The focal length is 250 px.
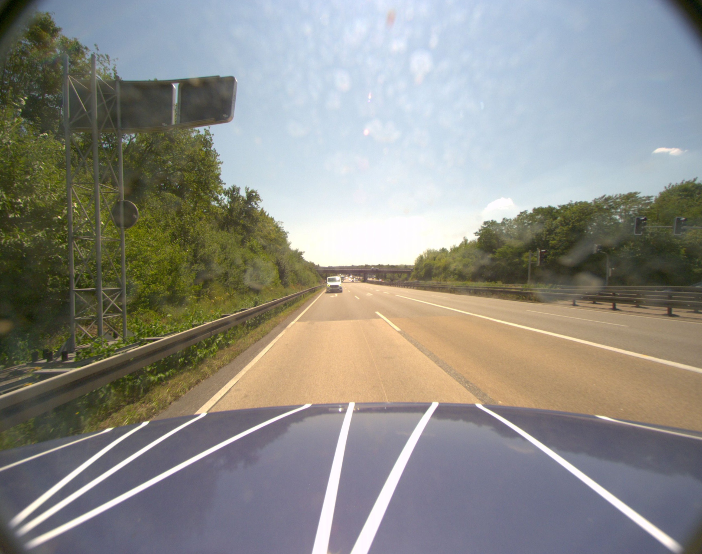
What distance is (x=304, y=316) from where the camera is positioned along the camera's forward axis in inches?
446

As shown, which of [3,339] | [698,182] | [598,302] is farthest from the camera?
[698,182]

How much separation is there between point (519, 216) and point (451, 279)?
999 inches

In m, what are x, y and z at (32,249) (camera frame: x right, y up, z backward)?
(-6.38, 0.61, -4.92)

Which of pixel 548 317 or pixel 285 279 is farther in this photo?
pixel 285 279

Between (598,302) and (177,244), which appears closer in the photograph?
(177,244)

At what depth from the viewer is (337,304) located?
1627 centimetres

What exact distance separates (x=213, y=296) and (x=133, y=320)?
592cm

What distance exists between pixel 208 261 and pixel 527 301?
19928 mm

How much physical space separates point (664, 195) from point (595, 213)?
41.1 feet

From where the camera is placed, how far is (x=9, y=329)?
528 cm

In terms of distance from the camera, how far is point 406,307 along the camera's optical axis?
13.8m

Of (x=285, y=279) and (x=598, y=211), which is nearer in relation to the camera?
(x=285, y=279)

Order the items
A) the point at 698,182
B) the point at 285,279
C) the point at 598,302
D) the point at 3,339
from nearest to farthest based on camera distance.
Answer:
the point at 3,339
the point at 598,302
the point at 285,279
the point at 698,182

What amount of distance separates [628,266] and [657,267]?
3787 millimetres

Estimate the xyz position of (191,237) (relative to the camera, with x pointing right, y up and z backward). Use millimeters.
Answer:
(-8077, 2094, -12374)

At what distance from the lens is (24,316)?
5.64m

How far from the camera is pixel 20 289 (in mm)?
5065

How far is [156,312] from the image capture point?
8.59m

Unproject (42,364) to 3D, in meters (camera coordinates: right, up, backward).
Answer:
(-5.37, -1.47, -4.27)

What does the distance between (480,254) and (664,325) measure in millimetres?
59195

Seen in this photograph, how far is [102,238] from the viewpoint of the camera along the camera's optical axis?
6.07 metres

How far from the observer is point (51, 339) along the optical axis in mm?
5722
